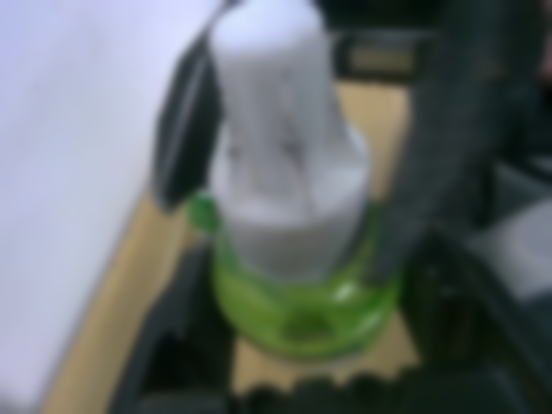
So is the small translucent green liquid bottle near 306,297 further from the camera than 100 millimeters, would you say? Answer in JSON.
{"result": false}
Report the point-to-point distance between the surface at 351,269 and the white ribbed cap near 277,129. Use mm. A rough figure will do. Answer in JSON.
{"result_mm": 30}
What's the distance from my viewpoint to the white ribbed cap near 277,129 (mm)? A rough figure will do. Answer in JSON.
{"result_mm": 54}
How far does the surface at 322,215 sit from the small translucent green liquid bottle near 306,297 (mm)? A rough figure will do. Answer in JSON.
{"result_mm": 19}
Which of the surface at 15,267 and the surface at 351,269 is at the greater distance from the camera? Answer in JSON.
{"result": "surface at 15,267"}
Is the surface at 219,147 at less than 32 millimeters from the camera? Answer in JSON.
{"result": false}
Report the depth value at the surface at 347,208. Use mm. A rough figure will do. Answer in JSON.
{"result_mm": 56}
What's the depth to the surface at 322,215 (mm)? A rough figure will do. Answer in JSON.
{"result_mm": 54}
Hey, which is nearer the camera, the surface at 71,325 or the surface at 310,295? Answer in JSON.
{"result": "surface at 310,295"}
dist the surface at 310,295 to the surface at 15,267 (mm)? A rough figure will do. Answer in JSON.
{"result_mm": 241}
